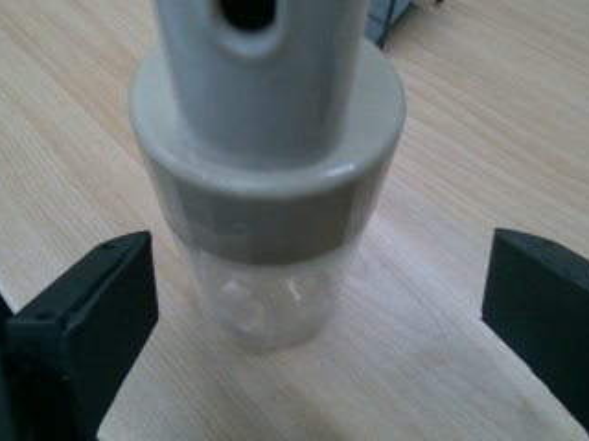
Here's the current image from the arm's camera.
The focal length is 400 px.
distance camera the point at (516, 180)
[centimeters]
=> 21.3 centimetres
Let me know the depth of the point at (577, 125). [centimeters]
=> 23.8 centimetres
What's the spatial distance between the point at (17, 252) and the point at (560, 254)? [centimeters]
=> 19.9 centimetres
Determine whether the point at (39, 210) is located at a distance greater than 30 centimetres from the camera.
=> no
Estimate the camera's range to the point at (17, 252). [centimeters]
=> 17.3 centimetres
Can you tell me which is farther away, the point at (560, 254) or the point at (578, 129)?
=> the point at (578, 129)
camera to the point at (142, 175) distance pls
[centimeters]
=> 19.9 centimetres
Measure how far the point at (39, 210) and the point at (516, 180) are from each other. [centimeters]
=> 23.9 centimetres
